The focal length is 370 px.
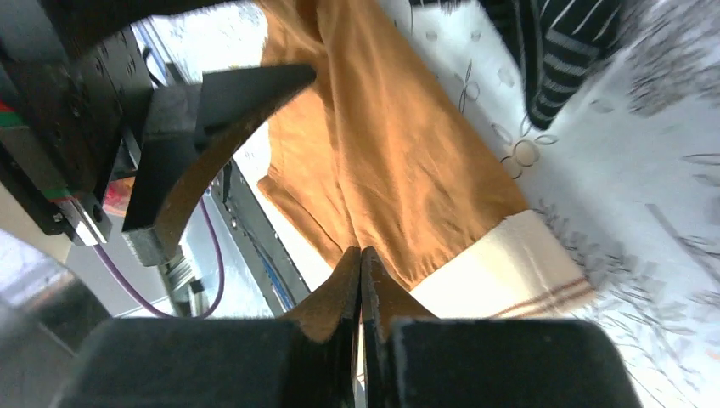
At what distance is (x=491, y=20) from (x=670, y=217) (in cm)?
7.9

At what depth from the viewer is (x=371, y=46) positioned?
160 millimetres

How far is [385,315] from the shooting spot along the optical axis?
0.256ft

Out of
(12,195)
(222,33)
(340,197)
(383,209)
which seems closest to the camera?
(12,195)

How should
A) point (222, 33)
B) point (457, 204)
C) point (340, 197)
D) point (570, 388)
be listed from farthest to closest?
point (222, 33) > point (340, 197) > point (457, 204) > point (570, 388)

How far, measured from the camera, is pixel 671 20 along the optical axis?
0.297 feet

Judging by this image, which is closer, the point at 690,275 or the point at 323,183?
the point at 690,275

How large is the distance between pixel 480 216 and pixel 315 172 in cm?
13.7

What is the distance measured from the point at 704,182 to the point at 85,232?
0.597 ft

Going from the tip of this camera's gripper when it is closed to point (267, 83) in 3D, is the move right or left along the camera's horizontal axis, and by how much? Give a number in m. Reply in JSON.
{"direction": "left", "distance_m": 0.045}

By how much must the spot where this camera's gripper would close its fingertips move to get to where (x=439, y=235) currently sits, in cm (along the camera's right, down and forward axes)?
(3.5, -0.6, 1.6)

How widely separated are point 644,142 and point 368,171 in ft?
0.37

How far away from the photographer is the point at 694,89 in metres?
0.09

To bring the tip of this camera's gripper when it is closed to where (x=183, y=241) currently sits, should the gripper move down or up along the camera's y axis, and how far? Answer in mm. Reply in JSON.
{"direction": "down", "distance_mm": 59}

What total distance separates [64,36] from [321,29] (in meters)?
0.12

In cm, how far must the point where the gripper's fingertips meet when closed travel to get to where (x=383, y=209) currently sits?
4.4

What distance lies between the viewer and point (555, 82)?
0.10m

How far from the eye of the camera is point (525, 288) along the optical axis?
128mm

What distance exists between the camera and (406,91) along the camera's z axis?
150 mm

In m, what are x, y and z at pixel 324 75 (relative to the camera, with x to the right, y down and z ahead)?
(-0.020, -0.070, 0.192)

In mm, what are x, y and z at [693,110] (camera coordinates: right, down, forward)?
(84, -25, 92)

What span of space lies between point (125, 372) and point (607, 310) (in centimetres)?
14.0

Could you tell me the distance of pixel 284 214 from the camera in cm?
28.1

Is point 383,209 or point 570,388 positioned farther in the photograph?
point 383,209

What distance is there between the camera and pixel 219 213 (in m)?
0.49

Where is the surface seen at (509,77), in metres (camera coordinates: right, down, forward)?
(0.051, -0.045, 0.127)

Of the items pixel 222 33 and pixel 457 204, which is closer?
pixel 457 204
